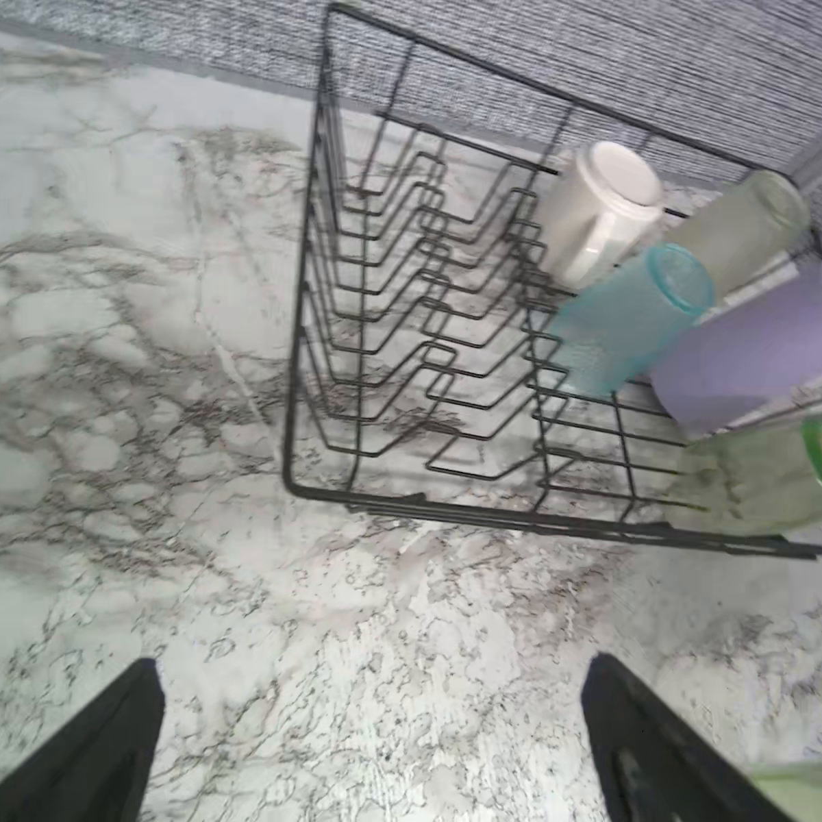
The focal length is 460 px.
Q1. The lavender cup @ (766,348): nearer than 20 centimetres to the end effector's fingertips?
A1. no

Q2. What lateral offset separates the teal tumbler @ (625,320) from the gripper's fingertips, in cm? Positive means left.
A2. -18.5

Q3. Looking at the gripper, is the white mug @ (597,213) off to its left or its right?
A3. right

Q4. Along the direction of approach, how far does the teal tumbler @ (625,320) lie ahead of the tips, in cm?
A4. 25.7

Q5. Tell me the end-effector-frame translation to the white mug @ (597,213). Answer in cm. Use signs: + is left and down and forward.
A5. [-18.2, -6.4, 32.3]

